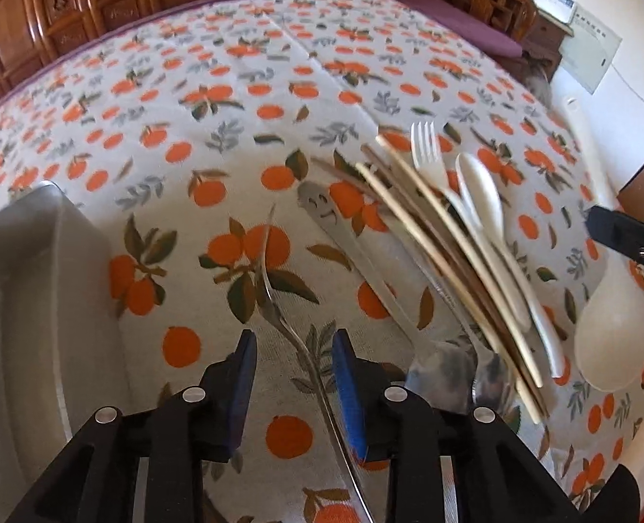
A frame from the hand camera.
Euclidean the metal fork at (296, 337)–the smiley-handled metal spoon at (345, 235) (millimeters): 61
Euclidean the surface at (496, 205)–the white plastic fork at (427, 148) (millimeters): 64
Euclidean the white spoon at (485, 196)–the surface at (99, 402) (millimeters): 239
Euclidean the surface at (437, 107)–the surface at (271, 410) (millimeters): 268
